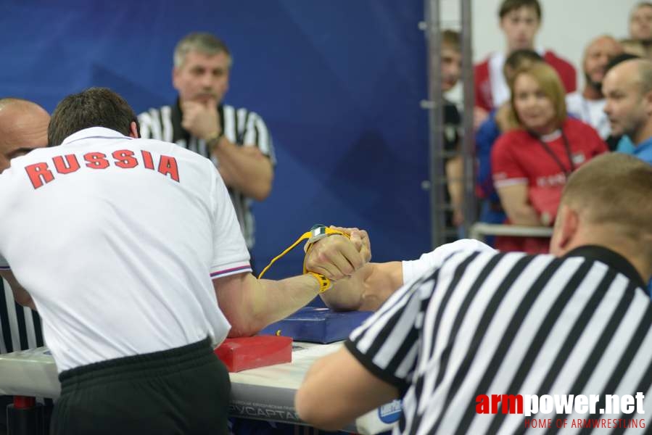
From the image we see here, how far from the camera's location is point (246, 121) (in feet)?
33.3

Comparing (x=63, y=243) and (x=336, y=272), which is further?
(x=336, y=272)

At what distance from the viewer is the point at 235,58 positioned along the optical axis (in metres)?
10.8

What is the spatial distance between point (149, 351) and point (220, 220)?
573 mm

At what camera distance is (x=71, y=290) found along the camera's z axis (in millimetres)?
4383

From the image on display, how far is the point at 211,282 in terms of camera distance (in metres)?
4.66

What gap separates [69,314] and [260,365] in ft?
2.16

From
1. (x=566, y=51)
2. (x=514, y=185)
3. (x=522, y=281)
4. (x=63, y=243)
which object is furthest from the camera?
(x=566, y=51)

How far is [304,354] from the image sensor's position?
16.9 ft

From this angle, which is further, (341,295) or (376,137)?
(376,137)

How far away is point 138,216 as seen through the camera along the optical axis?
4.43 metres

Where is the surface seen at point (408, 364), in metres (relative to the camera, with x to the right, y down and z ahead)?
(0.14, 0.24, 3.29)

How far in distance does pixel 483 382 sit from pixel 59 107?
7.05 ft

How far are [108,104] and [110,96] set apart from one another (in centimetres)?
8

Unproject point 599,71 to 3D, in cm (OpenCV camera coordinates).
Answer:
(180, -96, 1301)

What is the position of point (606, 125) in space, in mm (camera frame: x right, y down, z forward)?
(1796, -587, 12609)

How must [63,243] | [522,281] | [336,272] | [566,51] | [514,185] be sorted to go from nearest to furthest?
[522,281], [63,243], [336,272], [514,185], [566,51]

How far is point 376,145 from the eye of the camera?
11875mm

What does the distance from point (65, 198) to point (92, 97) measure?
60 cm

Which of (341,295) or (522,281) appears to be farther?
(341,295)

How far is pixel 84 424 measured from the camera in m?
4.32

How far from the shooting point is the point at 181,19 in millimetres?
10469

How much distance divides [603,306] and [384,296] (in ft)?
9.18
